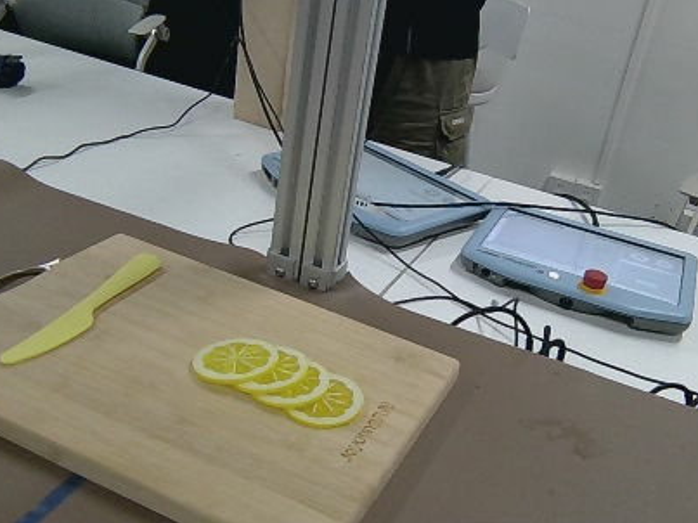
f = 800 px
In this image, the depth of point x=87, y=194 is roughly 1080 millimetres.
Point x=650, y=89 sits 2352 millimetres from the camera.
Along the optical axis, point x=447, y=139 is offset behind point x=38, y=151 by 546 millimetres.
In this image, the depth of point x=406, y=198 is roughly 1139 millimetres.
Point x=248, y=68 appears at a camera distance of 1375 millimetres.
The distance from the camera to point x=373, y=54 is 626 millimetres.
